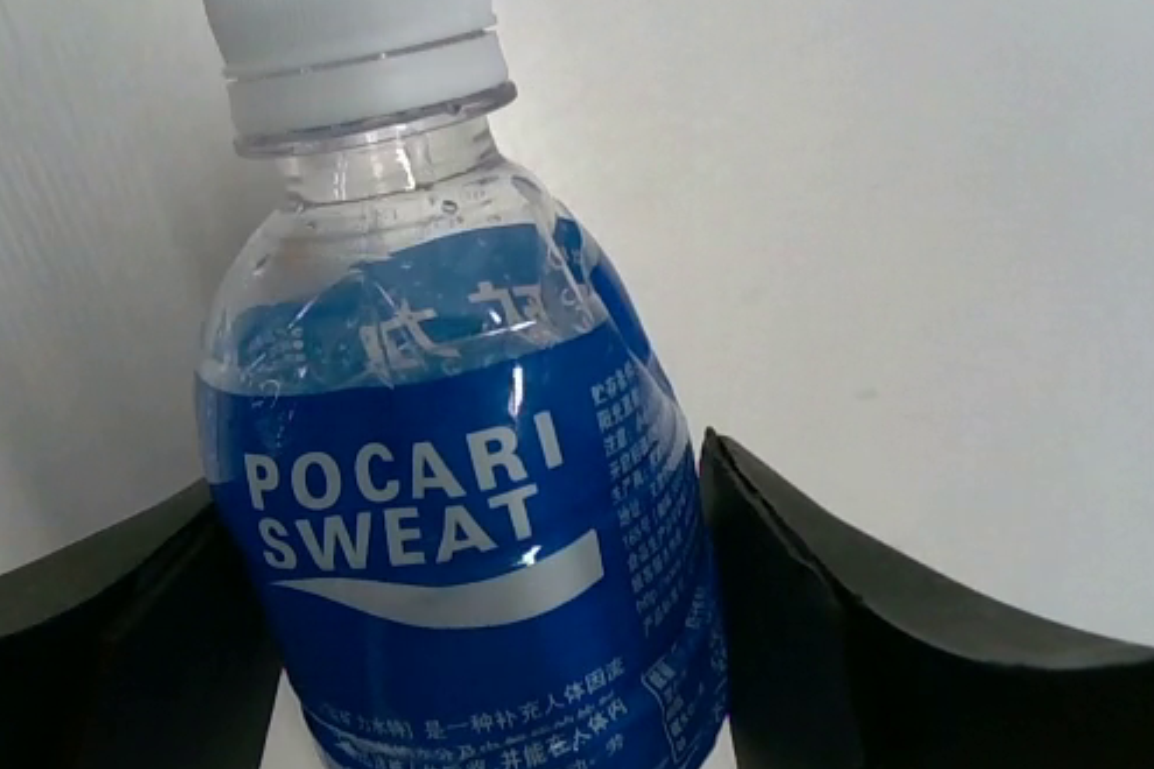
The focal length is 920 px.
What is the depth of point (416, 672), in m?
0.097
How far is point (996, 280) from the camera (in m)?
0.294
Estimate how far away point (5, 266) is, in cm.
21.7
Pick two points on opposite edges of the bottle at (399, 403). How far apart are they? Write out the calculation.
True size ~ 5.2 cm
Edge pixels: (210, 482), (633, 307)
Size in the image = sqrt((633 - 210)**2 + (482 - 307)**2) = 458 px
